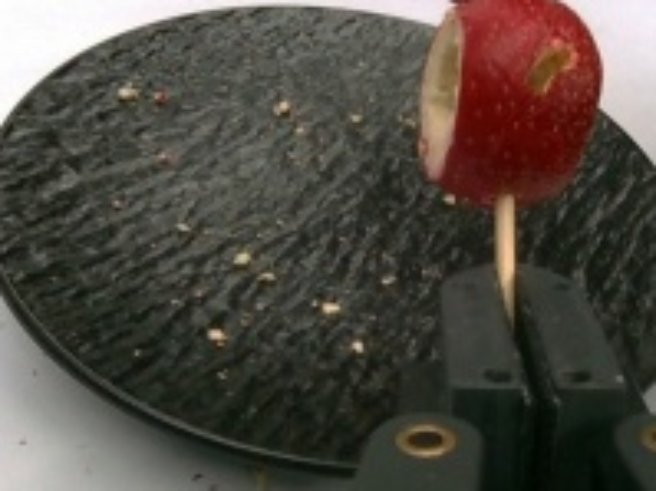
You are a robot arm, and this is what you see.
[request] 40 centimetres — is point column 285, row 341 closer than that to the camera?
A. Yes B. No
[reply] A.
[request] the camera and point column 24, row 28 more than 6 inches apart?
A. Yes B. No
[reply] A.
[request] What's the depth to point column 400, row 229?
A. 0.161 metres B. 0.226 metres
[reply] B.
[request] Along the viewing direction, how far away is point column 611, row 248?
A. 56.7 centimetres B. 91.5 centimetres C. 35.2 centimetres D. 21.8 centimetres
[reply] D.
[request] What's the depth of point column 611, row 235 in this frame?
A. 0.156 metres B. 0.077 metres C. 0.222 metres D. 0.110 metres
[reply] C.
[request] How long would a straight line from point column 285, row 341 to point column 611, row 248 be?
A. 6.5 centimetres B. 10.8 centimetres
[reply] B.
